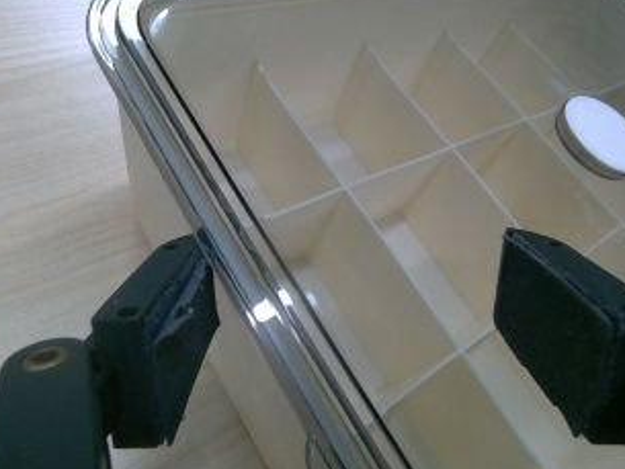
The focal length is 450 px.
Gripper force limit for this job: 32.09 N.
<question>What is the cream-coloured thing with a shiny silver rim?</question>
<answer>It is a box divided into compartments, with a clear lid.</answer>
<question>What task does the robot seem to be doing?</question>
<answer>It seems to be using its gripper to handle the lid of a storage box, perhaps to open or close it.</answer>
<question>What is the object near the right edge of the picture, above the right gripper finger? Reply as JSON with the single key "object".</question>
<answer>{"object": "round white knob or cap with a metallic rim"}</answer>
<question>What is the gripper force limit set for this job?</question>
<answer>32.09 N</answer>
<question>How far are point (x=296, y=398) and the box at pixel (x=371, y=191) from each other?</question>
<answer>11.1 centimeters</answer>
